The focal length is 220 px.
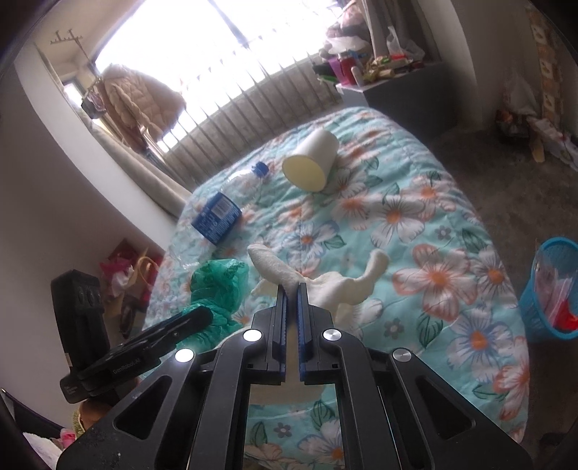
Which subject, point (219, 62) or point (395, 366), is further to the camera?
point (219, 62)

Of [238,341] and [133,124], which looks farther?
[133,124]

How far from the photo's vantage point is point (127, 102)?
1253 millimetres

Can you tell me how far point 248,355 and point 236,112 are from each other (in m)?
2.50

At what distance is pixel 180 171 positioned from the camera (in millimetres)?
2351

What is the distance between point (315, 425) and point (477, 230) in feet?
0.86

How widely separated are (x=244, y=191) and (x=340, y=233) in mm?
263

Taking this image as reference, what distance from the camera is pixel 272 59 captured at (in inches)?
67.20

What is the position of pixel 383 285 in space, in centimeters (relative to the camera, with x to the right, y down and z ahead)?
(8.8, 4.6, 20.9)

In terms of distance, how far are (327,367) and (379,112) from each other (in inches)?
21.51

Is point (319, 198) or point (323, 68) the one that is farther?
point (323, 68)

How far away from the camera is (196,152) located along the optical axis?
88.90 inches

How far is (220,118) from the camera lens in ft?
6.77

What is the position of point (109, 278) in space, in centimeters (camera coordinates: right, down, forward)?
(-124.3, 26.3, 108.0)

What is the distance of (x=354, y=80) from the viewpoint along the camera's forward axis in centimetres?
94.6

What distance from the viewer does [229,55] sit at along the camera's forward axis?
1.59m

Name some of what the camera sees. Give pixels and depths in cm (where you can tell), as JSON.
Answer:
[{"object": "white glove", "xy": [336, 286], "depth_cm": 14.5}, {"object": "blue basket", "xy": [538, 300]}]

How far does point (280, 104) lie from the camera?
2067 mm
